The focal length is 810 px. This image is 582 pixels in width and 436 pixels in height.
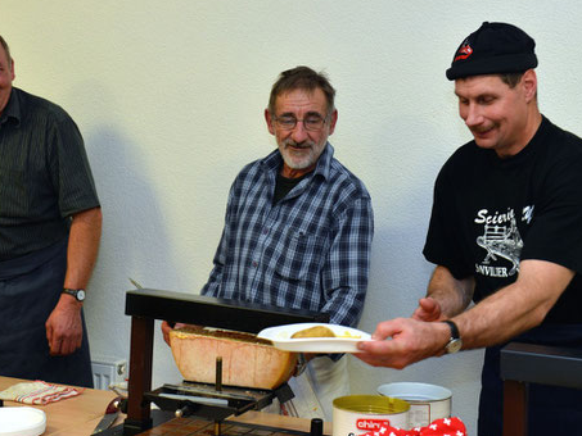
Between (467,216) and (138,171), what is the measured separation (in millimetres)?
1761

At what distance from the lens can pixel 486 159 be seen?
239 cm

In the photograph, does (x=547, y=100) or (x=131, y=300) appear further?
(x=547, y=100)

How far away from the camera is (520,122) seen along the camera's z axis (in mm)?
2224

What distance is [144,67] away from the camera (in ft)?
11.8

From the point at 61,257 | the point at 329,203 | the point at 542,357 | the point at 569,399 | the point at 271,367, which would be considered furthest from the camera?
the point at 61,257

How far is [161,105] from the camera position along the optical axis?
3576 mm

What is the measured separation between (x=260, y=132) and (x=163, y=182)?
0.52 m

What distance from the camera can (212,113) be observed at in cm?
348

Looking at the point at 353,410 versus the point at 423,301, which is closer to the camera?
the point at 353,410

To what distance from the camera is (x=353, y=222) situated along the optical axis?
2745mm

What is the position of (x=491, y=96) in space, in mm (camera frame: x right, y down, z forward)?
(534, -324, 2183)

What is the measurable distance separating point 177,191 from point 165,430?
1.76 metres

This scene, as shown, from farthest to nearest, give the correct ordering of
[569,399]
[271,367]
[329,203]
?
[329,203], [569,399], [271,367]

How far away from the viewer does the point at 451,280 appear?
8.37 ft

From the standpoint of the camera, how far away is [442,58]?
3072 millimetres

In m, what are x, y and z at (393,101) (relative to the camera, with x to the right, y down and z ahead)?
(0.40, -0.45, 3.15)

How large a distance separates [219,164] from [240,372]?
5.75 feet

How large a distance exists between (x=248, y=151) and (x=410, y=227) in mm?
764

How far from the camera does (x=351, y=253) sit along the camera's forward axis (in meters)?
2.71

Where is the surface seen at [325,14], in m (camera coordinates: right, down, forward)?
(0.14, -0.81, 3.23)

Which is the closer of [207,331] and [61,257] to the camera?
[207,331]

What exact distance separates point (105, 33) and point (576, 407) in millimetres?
2542
